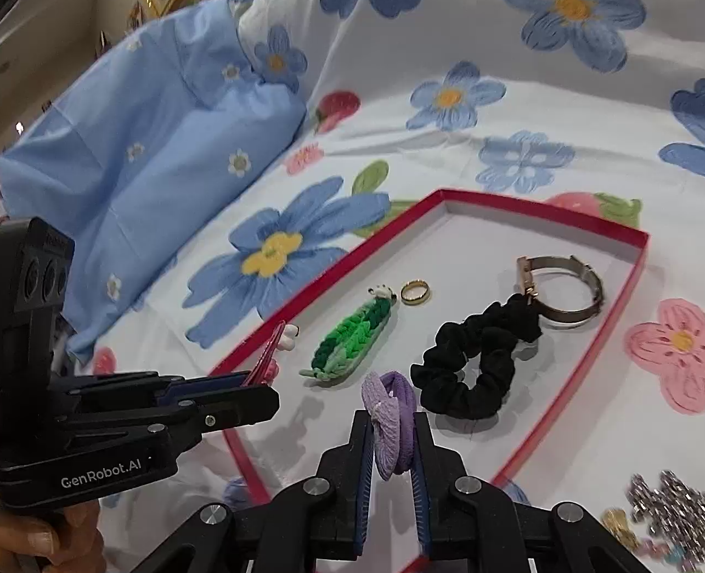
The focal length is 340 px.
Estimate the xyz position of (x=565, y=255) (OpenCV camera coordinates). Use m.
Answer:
(0.156, -0.028, 0.215)

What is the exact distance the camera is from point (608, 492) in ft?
0.32

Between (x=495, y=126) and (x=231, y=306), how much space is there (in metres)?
0.37

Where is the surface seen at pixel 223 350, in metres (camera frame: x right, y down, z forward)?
(-0.122, 0.056, 0.297)

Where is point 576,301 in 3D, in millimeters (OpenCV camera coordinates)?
(144, 5, 183)

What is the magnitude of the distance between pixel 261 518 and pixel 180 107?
33.19 inches

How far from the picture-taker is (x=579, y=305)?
0.589ft

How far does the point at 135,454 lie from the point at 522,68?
1.667 feet

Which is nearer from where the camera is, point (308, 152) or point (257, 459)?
point (257, 459)

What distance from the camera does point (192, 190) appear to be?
0.55m

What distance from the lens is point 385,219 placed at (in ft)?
1.13

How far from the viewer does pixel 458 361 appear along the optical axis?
0.576ft

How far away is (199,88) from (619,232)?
32.83 inches

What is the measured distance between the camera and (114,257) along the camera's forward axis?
1.619 ft

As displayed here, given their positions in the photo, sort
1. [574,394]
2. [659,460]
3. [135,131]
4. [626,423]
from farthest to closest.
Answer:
[135,131]
[574,394]
[626,423]
[659,460]

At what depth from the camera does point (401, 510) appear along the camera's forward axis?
0.450 feet

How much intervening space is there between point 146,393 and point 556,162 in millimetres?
398

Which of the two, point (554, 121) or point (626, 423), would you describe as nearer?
point (626, 423)

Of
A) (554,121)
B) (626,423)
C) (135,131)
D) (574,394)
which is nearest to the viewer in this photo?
(626,423)

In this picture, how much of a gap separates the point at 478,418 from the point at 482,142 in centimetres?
32.6

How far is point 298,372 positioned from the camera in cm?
24.5

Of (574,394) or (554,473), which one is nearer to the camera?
(554,473)

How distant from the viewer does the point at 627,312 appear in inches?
6.23
